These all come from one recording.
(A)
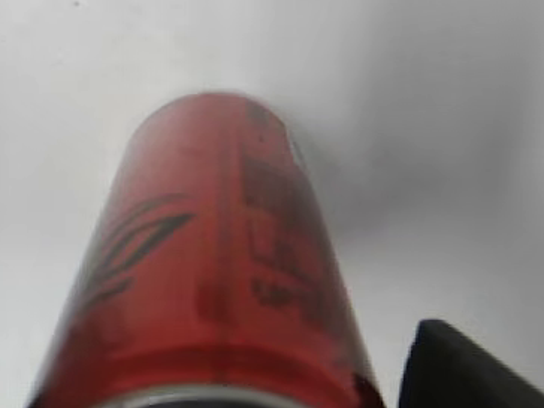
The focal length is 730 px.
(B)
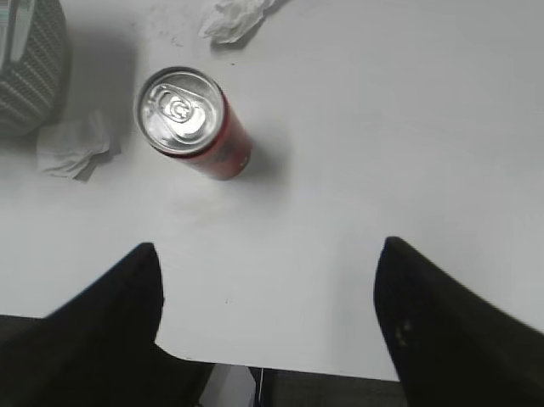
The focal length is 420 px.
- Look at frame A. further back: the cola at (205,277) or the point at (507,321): the point at (507,321)
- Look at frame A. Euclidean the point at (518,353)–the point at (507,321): 13 millimetres
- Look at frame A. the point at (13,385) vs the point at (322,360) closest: the point at (322,360)
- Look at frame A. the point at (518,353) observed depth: 238 millimetres
